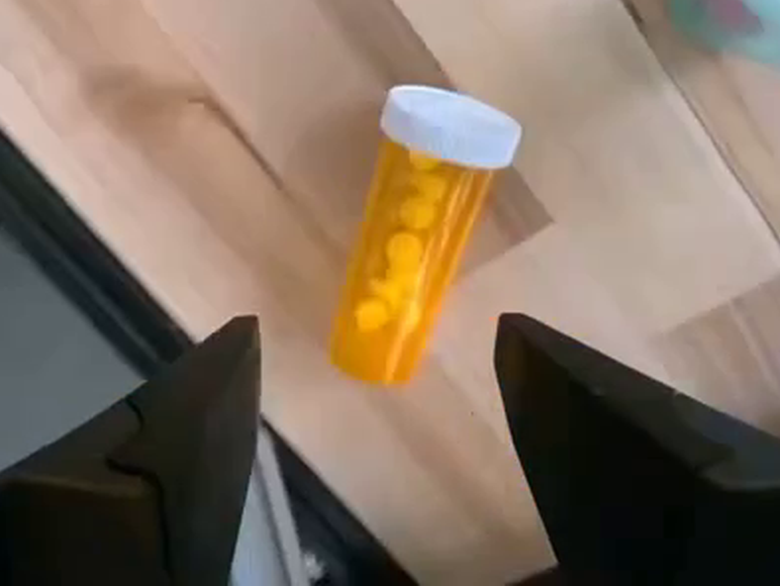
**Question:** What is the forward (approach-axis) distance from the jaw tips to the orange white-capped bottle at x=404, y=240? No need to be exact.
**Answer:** 2cm.

